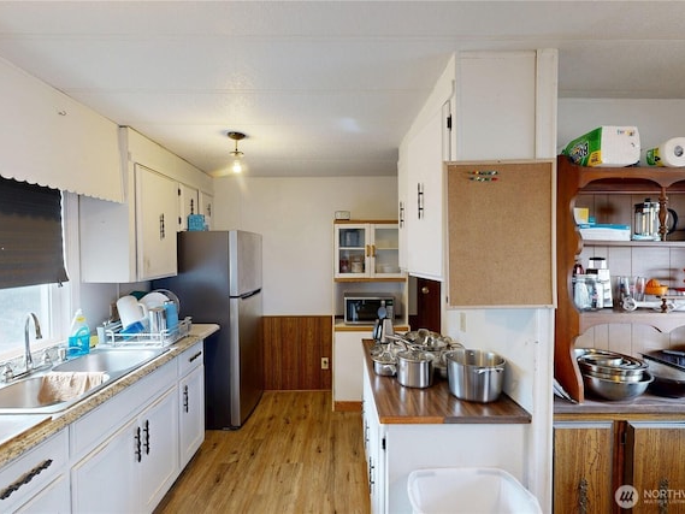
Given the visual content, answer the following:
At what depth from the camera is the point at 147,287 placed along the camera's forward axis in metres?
3.00

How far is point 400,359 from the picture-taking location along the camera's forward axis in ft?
6.21

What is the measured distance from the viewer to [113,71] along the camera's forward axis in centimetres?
157

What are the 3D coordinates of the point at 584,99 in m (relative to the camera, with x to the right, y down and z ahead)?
(1.30, -0.85, 1.87)

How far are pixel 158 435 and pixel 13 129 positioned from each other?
172 centimetres

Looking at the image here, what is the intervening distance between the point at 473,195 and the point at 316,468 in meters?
2.18

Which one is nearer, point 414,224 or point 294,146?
point 414,224

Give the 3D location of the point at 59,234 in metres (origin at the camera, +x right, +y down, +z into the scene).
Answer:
(-1.73, -0.14, 2.11)

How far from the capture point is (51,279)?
6.63 feet

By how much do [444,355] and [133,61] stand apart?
207 centimetres

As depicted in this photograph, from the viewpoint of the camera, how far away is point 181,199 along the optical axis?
9.96 feet

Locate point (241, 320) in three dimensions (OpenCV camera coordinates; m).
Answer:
(-0.88, 0.56, 3.02)

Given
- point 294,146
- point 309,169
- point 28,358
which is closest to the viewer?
point 28,358

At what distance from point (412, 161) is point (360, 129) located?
1.42ft

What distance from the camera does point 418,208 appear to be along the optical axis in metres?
2.09

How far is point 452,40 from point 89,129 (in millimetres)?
1968

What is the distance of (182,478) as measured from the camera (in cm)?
238

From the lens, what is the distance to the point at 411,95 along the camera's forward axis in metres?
1.85

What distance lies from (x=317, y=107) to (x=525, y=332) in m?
1.59

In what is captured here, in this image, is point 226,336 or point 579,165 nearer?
point 579,165

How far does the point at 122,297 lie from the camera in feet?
8.18

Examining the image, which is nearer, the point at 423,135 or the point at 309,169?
the point at 423,135

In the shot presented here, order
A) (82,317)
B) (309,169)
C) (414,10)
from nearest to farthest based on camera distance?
1. (414,10)
2. (82,317)
3. (309,169)
